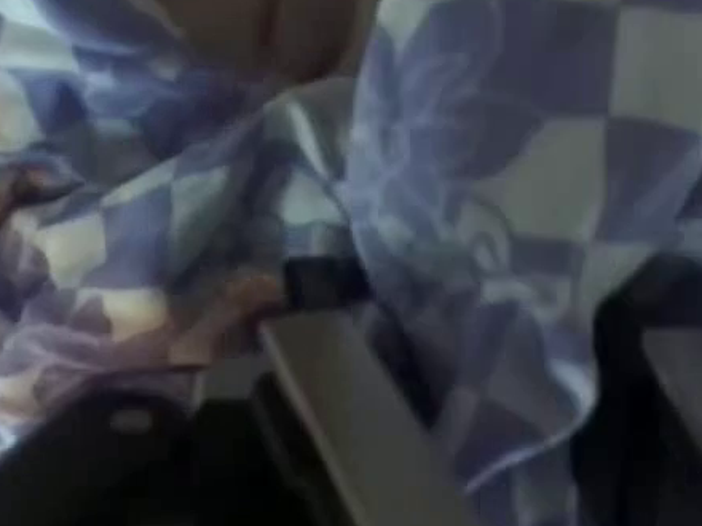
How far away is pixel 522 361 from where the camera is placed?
12.1cm

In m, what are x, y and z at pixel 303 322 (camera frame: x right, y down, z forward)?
(-0.005, 0.006, 0.125)

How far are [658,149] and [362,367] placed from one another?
0.04 m

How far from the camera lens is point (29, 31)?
17.1 cm

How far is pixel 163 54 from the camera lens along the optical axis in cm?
16.9

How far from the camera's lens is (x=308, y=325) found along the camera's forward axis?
0.12 meters

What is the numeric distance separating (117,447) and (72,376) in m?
0.06

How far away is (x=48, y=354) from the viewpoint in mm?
169

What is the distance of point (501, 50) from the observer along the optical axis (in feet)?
0.39

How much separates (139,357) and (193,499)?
0.171 ft

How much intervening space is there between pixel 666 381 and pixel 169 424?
1.99 inches

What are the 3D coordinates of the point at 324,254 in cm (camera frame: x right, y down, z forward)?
(-0.4, -0.1, 15.2)

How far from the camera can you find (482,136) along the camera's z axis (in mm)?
121

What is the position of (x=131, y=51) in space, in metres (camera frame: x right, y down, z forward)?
(-0.032, -0.031, 0.168)

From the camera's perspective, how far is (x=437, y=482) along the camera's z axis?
10.2cm

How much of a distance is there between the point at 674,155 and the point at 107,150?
0.303 feet

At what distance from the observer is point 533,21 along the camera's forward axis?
0.12 meters
